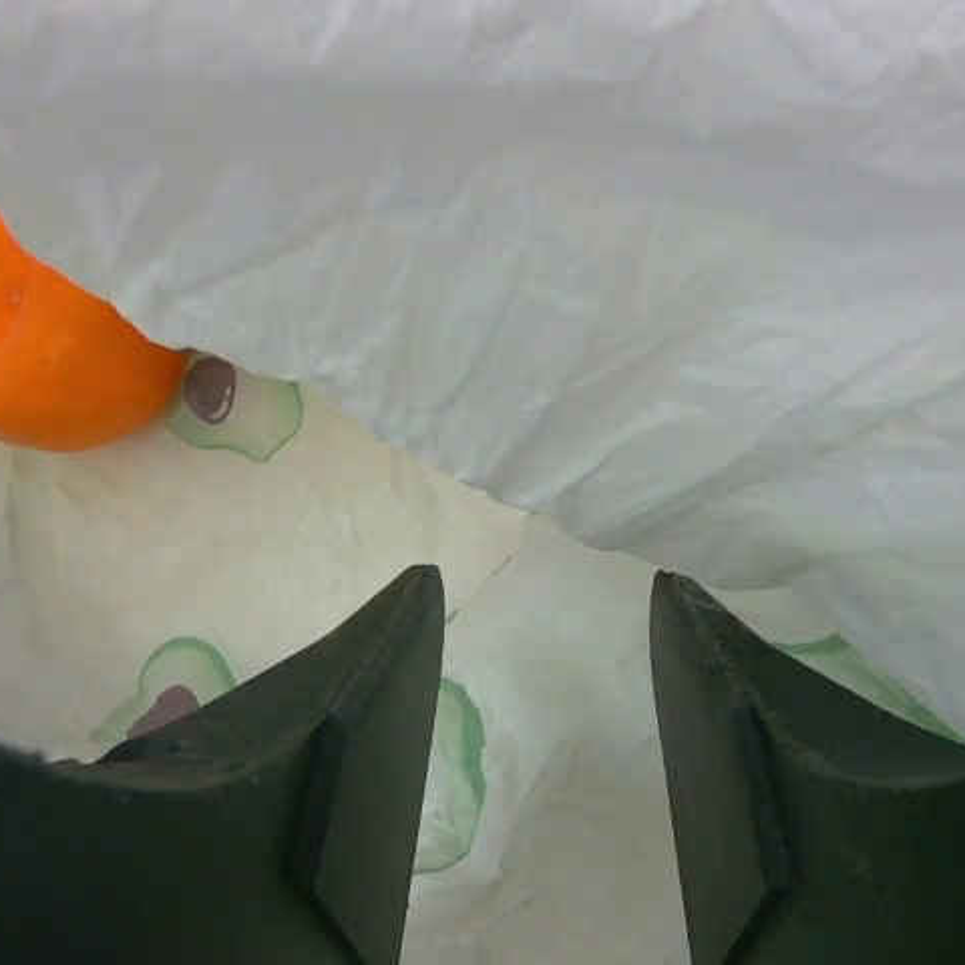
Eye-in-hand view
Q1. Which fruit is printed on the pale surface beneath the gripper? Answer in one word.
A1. Avocado

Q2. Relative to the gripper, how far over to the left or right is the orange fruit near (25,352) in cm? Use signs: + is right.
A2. -14.8

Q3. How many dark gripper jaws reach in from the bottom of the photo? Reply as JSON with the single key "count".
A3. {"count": 2}

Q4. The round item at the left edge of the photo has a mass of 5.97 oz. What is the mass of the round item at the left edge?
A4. 5.97 oz

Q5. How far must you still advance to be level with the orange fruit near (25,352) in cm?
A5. 10.3

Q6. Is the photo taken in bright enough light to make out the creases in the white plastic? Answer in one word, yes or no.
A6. Yes

